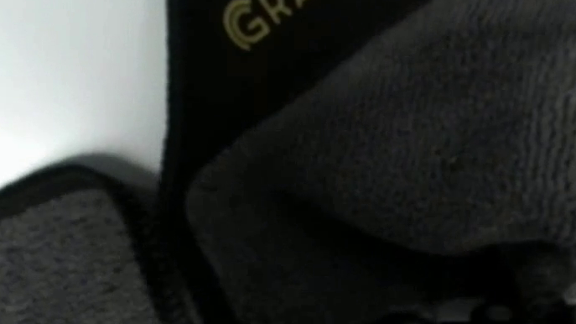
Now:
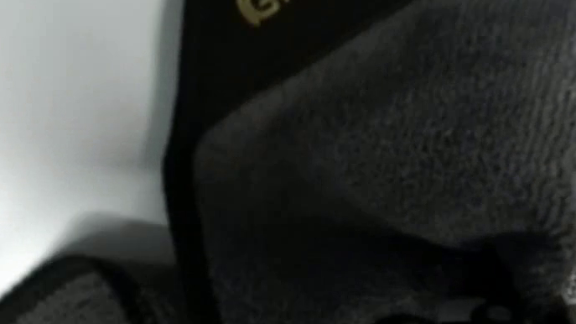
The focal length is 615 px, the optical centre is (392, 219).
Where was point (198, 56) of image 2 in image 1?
moved
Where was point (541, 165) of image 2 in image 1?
moved
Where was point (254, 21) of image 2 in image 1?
moved
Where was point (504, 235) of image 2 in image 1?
moved
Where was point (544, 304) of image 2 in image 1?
on the gripper
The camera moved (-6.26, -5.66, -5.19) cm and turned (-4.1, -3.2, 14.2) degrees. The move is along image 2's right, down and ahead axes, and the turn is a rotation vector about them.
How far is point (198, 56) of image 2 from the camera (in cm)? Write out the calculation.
Same point in image 1: it moved, so can't triangulate
Depth ≈ 15.2 cm
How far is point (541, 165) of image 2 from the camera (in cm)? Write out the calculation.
Same point in image 1: it moved, so can't triangulate
Depth ≈ 13.6 cm
